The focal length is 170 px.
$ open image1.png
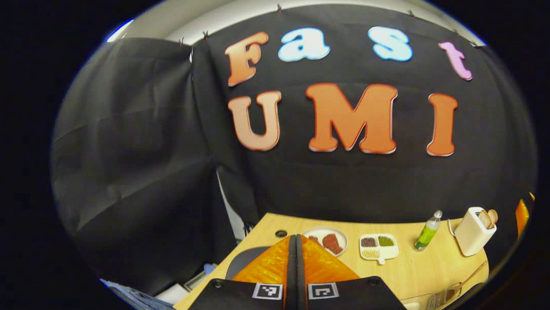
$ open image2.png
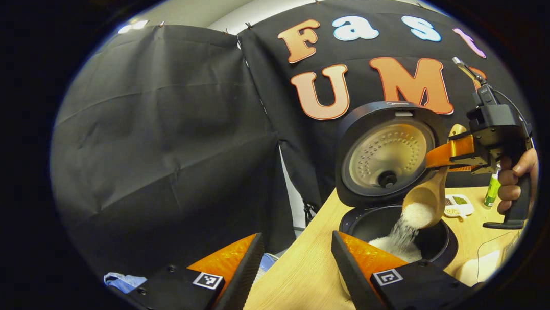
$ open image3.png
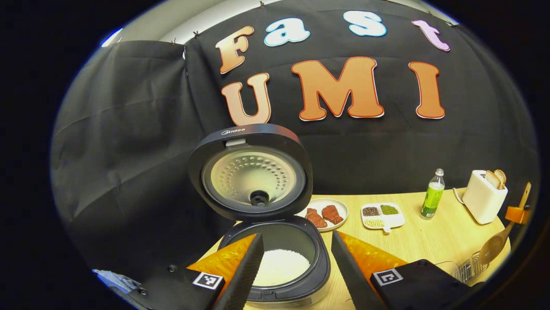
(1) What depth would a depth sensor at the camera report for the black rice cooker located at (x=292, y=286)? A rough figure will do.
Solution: ~170 mm
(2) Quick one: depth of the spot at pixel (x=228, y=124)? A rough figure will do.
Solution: ~975 mm
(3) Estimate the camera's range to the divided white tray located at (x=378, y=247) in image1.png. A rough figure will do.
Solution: ~427 mm
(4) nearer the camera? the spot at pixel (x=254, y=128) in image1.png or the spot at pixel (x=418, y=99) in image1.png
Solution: the spot at pixel (x=418, y=99) in image1.png
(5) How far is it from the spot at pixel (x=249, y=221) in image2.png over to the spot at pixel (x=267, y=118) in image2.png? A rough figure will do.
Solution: ~713 mm
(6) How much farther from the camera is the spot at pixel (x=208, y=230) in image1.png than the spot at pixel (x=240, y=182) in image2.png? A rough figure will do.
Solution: 204 mm
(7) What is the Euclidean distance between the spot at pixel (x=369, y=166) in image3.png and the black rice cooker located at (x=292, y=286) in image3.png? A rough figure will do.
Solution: ~627 mm
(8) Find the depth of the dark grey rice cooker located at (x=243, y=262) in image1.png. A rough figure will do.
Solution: ~426 mm
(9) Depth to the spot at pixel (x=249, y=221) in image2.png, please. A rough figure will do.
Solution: ~835 mm
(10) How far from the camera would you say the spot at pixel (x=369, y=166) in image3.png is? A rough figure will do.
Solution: ~624 mm
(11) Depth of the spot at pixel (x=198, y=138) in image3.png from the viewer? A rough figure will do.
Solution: ~952 mm
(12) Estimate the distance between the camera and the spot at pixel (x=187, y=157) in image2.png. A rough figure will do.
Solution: ~536 mm
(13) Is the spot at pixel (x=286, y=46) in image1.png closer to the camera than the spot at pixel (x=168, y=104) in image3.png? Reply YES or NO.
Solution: YES
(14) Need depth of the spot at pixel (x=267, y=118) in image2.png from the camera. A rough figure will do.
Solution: ~1005 mm
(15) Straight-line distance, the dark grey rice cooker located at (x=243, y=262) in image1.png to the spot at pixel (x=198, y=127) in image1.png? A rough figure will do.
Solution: ~852 mm
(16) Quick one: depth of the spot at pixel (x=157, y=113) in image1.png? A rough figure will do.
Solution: ~642 mm
